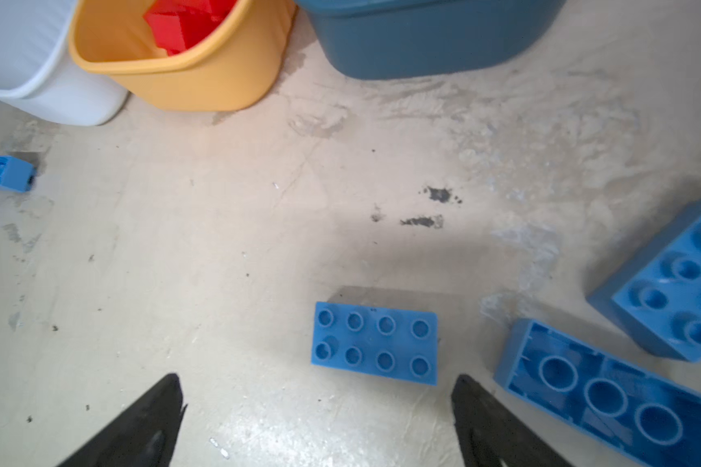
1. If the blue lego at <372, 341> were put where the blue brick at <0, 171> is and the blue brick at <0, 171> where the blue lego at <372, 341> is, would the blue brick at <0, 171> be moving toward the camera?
Yes
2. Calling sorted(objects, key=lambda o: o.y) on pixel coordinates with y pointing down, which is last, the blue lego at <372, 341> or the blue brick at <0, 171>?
The blue lego
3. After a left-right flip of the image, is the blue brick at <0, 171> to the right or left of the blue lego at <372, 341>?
Right
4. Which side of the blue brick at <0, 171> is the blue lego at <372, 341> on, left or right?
Right
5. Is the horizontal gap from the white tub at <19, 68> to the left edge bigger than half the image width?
No
